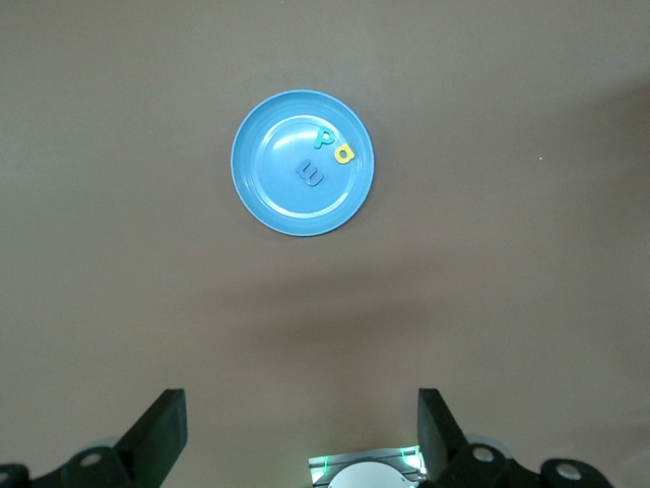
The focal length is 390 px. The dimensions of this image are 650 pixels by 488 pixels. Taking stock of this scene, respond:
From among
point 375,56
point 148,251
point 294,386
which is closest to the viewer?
point 375,56

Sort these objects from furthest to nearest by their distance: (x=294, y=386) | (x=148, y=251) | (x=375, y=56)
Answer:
(x=294, y=386) → (x=148, y=251) → (x=375, y=56)

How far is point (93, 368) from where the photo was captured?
2.070ft

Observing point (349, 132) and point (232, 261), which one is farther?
point (232, 261)

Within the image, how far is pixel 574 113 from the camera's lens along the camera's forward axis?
21.75 inches

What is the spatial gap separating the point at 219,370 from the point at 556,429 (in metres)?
0.57

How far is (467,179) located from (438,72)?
6.08 inches

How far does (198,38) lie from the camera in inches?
20.98

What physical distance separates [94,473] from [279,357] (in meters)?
0.54

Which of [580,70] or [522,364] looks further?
[522,364]

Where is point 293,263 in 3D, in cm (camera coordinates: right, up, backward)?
(-5.3, -2.3, -59.6)

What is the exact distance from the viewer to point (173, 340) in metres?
0.62

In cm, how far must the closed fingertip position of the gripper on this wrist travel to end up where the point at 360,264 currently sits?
43.7

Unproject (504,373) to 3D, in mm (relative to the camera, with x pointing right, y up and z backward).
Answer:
(284, -202, -632)

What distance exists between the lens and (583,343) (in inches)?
24.46

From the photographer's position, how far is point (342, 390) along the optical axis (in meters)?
0.64

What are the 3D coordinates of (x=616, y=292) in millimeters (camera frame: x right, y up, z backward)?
(448, -68, -605)

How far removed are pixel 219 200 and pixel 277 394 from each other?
32.4cm

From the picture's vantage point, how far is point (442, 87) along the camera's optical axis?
54.6cm

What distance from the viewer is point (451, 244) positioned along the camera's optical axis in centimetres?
59.0

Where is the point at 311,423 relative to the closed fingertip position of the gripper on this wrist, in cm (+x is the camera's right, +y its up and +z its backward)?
(-1.8, -22.7, -48.6)

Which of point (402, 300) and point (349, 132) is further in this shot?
point (402, 300)

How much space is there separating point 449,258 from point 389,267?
91 mm

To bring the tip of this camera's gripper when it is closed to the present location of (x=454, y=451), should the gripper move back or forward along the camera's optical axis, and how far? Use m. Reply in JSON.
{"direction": "back", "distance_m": 0.052}

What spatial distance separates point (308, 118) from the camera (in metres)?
0.55

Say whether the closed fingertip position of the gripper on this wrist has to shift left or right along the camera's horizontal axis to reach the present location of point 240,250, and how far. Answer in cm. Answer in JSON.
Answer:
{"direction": "left", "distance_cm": 12.2}

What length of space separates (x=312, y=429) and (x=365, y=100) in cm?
52.5
